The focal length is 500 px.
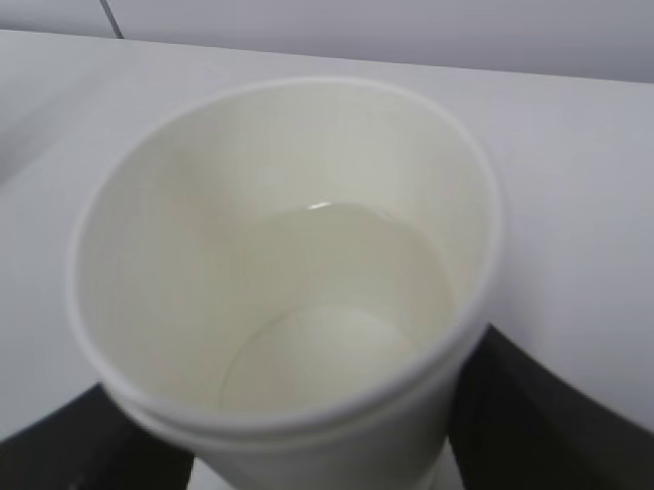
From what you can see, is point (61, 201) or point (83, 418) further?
point (61, 201)

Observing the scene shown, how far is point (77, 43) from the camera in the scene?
1.301 feet

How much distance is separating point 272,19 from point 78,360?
235mm

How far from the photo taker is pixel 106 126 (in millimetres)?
293

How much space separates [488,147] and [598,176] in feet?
0.144

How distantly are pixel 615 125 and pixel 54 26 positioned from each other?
0.437 meters

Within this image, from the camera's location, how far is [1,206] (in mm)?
255

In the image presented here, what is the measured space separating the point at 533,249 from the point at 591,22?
131 millimetres

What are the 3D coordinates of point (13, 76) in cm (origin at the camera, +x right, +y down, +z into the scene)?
(-23.2, -11.1, 37.2)

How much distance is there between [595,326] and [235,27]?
0.288 metres

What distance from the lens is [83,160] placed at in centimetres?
27.2

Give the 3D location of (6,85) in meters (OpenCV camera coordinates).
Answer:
(-0.232, -0.102, 0.363)

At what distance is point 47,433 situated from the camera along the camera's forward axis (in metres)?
0.070

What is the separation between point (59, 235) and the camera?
0.756 ft

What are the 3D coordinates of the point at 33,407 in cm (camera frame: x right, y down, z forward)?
(-9.9, 6.0, 16.8)

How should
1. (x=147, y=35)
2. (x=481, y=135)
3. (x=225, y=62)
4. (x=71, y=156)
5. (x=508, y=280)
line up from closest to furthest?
(x=508, y=280) → (x=481, y=135) → (x=71, y=156) → (x=225, y=62) → (x=147, y=35)

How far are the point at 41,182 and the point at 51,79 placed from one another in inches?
5.10

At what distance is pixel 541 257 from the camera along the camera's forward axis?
171mm

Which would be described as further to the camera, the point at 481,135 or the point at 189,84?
the point at 189,84

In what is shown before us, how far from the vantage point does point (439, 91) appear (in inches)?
9.99

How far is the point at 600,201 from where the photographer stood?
184 millimetres

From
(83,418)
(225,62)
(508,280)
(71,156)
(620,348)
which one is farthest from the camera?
(225,62)

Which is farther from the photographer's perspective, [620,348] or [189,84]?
[189,84]
